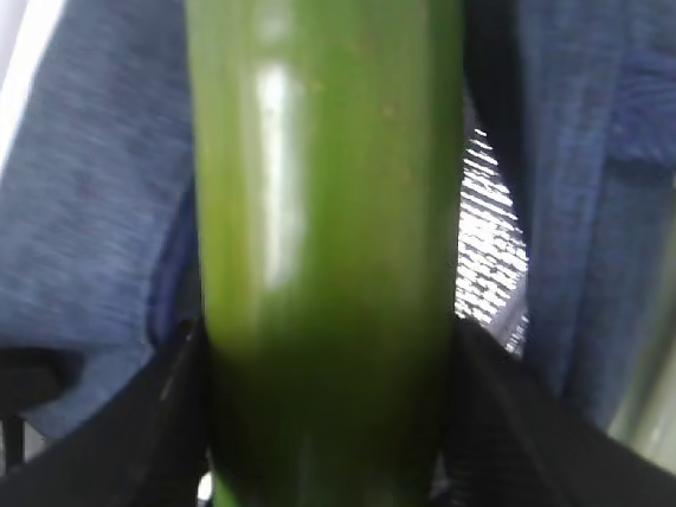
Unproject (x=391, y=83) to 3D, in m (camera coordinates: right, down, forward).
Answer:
(0.008, -0.025, 0.086)

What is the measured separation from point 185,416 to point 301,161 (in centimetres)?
4.3

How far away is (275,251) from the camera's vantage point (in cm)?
9.1

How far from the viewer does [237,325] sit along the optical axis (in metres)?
0.097

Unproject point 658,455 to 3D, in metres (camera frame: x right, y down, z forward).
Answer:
(0.124, 0.078, 0.231)

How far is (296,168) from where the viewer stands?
0.087 m

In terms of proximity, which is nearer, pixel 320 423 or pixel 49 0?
pixel 320 423

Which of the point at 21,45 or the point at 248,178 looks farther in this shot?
the point at 21,45

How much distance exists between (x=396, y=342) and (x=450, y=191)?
2.7cm

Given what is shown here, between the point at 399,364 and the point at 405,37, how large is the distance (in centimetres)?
5.2

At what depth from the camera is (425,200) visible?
0.093 metres

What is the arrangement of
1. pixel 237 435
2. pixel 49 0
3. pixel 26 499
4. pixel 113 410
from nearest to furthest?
pixel 26 499 → pixel 113 410 → pixel 237 435 → pixel 49 0

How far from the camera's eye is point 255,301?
94 millimetres

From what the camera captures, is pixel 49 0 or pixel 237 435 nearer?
pixel 237 435

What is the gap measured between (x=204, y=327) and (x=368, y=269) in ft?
0.119

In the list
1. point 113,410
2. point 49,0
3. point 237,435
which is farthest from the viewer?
point 49,0

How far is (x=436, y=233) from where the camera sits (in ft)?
0.316

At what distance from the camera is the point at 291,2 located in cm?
8.2

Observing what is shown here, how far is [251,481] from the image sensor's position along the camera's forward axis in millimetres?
104

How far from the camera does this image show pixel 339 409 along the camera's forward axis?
0.097 meters

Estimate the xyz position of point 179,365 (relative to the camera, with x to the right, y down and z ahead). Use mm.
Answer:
(-25, 18, 94)

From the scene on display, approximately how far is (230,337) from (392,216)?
0.113 ft
